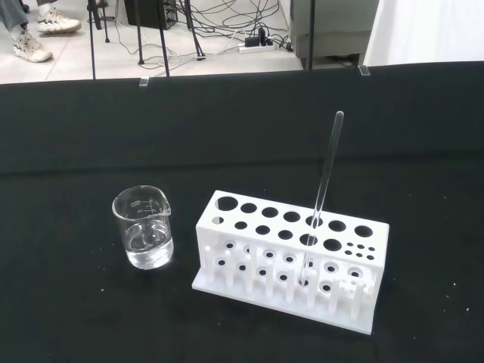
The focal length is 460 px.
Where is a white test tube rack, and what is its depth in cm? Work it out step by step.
Position in the image: (252, 251)
Edges: (198, 242), (381, 279)
Size in the image = sqrt((381 - 198)**2 + (279 - 242)**2) = 187 px
Real size ~ 22.5 cm
Depth = focal length * real size / size in the image = 460 * 22.5 / 187 = 55.3 cm
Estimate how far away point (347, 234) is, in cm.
55.0
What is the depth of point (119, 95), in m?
0.99
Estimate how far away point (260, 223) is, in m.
0.57
